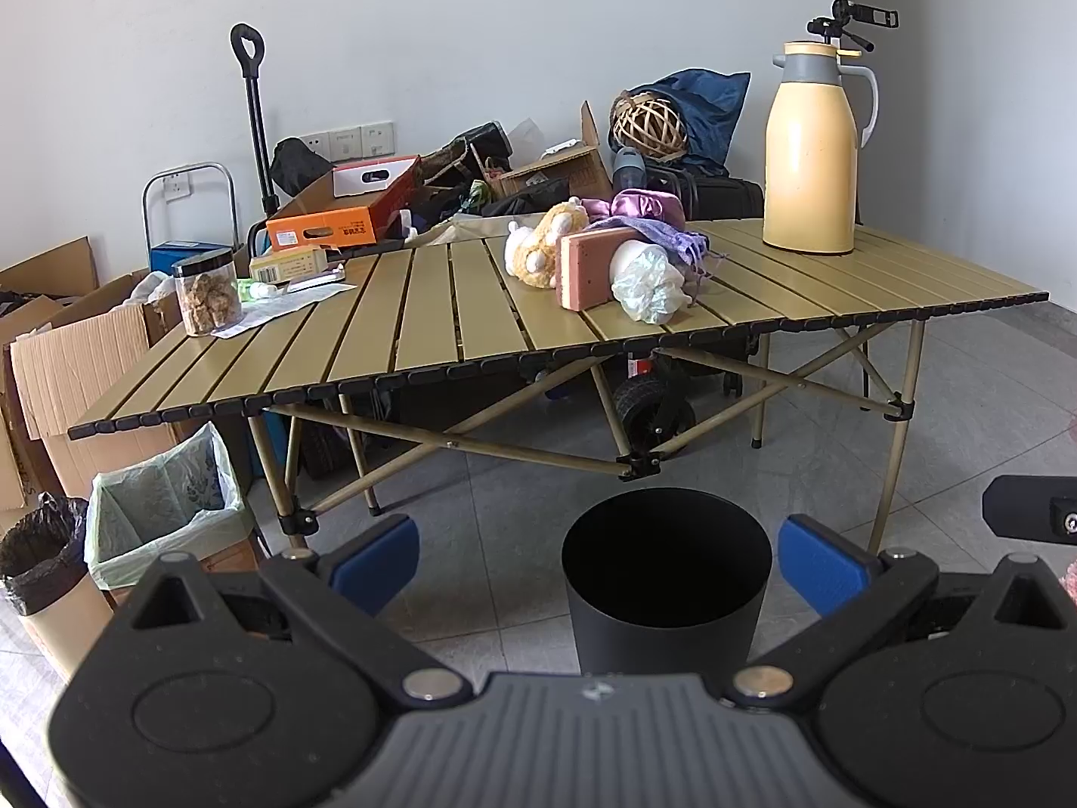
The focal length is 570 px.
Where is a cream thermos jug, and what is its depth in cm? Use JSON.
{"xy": [812, 143], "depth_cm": 70.3}
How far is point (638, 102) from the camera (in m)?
1.338
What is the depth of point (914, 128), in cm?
236.0
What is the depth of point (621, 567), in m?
0.673
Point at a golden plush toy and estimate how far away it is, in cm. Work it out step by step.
Position in the image: (530, 252)
Edge pixels: (518, 277), (559, 204)
Apparent size = sqrt((559 - 518)^2 + (277 - 204)^2) = 84 px
Real size: about 9.3 cm
Depth = focal length * real size / apparent size = 570 * 9.3 / 84 = 63.1 cm
